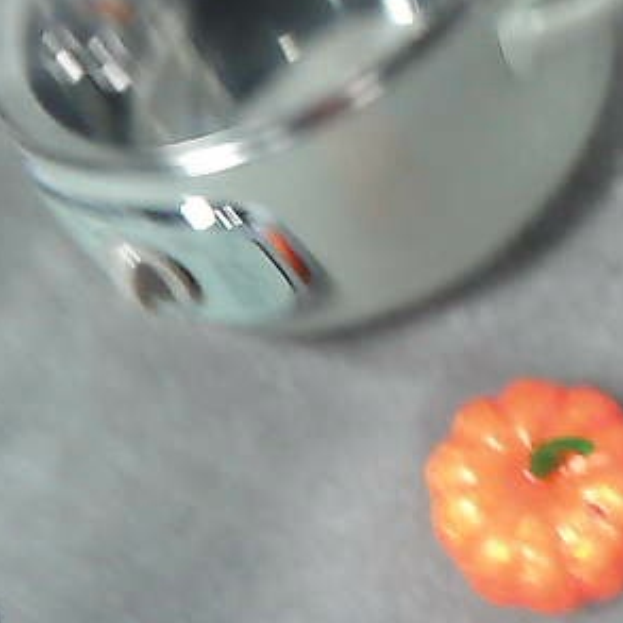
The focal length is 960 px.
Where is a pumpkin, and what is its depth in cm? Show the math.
Pixel: (545, 498)
Endpoints: (506, 385), (583, 606)
Apparent span = √((583 - 506)² + (606 - 385)²) = 234 px
Real span ≈ 8.1 cm
Distance from the camera = focal length · real span / apparent span = 960 · 8.1 / 234 = 33.2 cm
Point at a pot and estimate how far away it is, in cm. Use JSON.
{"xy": [351, 179], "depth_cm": 32.0}
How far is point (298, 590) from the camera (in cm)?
39.1
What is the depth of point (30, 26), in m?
0.409
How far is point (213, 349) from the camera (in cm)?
45.1
